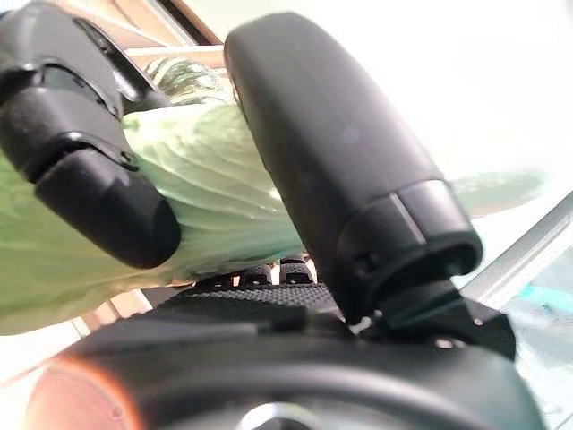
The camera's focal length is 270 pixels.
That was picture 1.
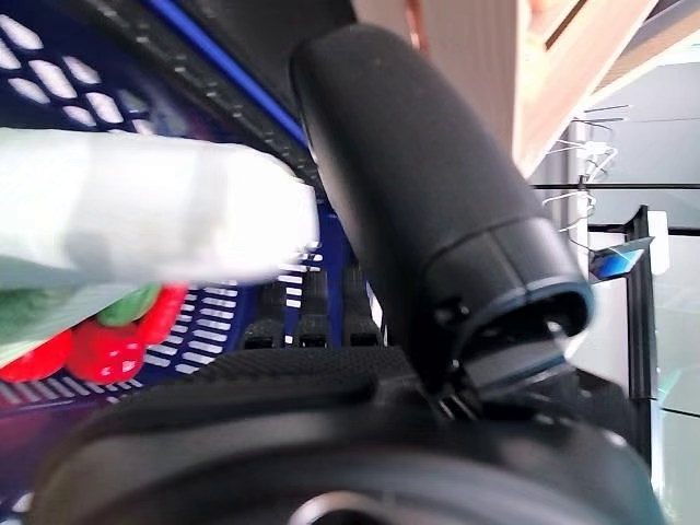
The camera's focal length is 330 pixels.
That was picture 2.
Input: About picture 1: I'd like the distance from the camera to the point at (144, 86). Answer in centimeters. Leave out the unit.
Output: 15.5
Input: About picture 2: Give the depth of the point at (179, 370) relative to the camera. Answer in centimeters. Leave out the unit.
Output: 36.0
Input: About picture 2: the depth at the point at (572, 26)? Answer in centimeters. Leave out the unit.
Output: 32.8
